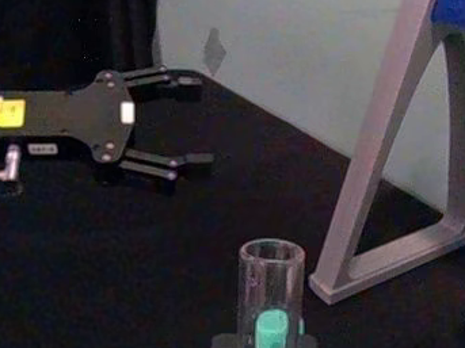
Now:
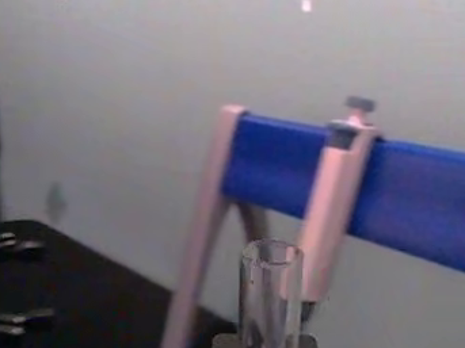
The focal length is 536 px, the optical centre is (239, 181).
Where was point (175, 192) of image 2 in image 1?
[352, 36]
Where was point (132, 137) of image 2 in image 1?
out of view
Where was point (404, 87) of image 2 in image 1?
out of view
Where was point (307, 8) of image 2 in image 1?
out of view
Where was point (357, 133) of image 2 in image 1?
out of view
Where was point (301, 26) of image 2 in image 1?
out of view
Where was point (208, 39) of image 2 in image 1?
out of view
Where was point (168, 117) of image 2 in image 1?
out of view
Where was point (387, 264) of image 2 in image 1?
out of view
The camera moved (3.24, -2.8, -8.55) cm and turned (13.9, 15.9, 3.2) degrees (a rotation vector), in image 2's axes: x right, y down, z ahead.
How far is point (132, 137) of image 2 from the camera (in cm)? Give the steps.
Same point in image 1: out of view, so can't triangulate
Estimated depth ≈ 71.3 cm
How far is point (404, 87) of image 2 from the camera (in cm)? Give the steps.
Same point in image 1: out of view, so can't triangulate
Estimated depth ≈ 44.3 cm
